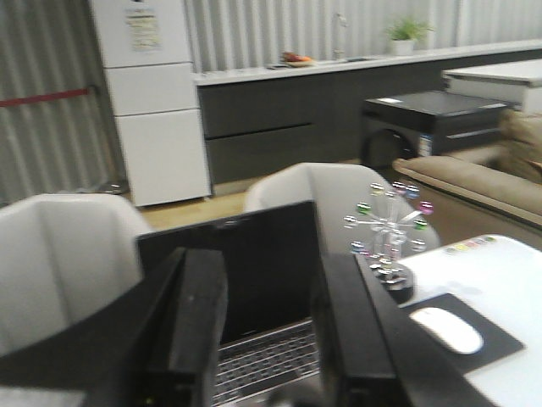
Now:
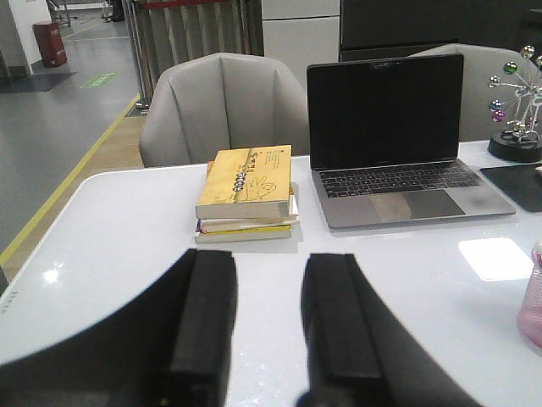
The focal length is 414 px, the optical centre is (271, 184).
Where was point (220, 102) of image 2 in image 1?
[43, 259]
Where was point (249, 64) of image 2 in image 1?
[79, 207]
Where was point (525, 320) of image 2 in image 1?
out of view
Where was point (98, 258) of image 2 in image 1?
out of view
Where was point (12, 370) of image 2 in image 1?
on the gripper
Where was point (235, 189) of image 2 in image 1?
out of view
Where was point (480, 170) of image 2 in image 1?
hidden
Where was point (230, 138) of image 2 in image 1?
[63, 300]
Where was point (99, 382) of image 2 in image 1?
on the gripper
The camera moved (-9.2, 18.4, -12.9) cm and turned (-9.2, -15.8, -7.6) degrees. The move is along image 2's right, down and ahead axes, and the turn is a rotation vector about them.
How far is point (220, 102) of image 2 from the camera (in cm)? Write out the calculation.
In image 1: (43, 259)
Lens distortion: small
Without the rotation = (43, 259) rotated by (9.2, 15.8, 7.6) degrees = (174, 167)
Disparity in y = 167 - 102 = 65 px
Pixels from centre = 167 - 184 = -17 px
Depth = (focal length * move down - pixels from centre * move ahead) / disparity = (414 * 18.4 - (-17) * (-12.9)) / 65 = (7617.6 - 219.3) / 65 = 7398.3 / 65 = 113.8 cm
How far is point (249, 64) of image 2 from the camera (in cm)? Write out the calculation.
In image 1: (79, 207)
Lens distortion: small
Without the rotation = (79, 207) rotated by (9.2, 15.8, 7.6) degrees = (207, 124)
Disparity in y = 124 - 64 = 60 px
Pixels from centre = 124 - 184 = -60 px
Depth = (focal length * move down - pixels from centre * move ahead) / disparity = (414 * 18.4 - (-60) * (-12.9)) / 60 = (7617.6 - 774) / 60 = 6843.6 / 60 = 114.1 cm
